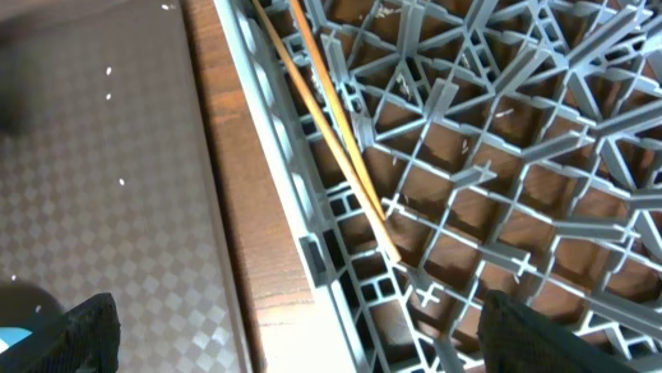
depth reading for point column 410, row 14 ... 24.6 cm
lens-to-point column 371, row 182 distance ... 30.8 cm
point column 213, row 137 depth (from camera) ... 35.1 cm
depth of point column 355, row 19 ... 33.5 cm
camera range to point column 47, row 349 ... 6.3 cm
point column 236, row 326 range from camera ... 33.2 cm
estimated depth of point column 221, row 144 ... 35.0 cm
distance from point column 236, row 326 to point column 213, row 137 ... 15.8 cm
